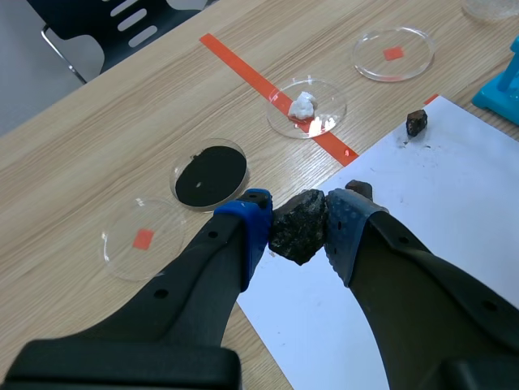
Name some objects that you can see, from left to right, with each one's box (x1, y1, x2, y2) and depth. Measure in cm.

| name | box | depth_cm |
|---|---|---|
| clear petri dish | [101, 198, 186, 281] | 32.8 |
| clear petri dish | [169, 139, 249, 212] | 34.5 |
| white paper sheet | [238, 98, 519, 390] | 28.5 |
| clear petri dish | [266, 76, 346, 139] | 35.6 |
| white rock | [289, 92, 317, 120] | 35.0 |
| clear petri dish | [353, 27, 435, 82] | 37.7 |

